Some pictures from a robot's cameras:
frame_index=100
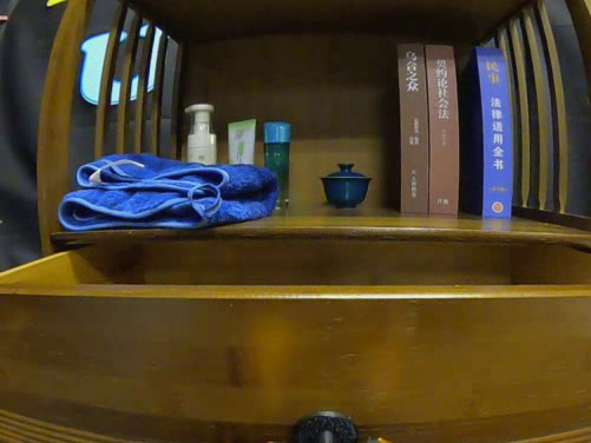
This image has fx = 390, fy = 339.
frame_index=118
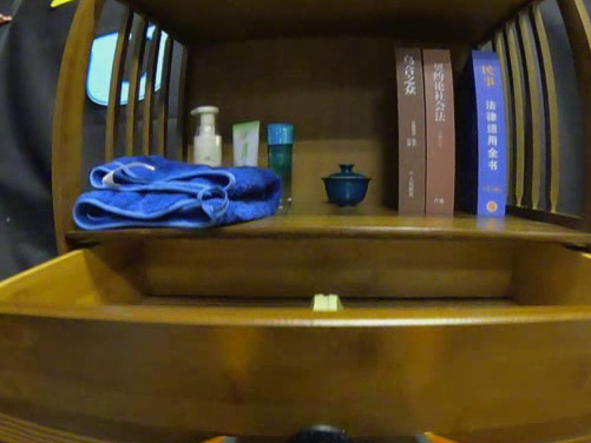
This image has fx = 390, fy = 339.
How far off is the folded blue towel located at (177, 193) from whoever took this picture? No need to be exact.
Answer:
0.34 metres
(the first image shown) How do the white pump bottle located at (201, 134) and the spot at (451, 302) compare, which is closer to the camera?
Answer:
the spot at (451, 302)
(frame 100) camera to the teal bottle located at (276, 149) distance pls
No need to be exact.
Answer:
0.54 metres
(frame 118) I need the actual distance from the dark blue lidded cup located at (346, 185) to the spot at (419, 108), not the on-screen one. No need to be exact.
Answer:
0.16 metres
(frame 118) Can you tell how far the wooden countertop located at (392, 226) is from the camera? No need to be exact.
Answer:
0.32 metres
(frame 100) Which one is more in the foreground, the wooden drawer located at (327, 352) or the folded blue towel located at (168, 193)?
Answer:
the wooden drawer
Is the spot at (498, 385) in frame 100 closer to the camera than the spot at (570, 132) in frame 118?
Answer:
yes
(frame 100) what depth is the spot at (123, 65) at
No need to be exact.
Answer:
0.45 metres
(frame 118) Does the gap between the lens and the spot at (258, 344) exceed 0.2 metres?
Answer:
no
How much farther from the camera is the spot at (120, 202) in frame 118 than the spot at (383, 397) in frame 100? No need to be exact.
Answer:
0.21 metres
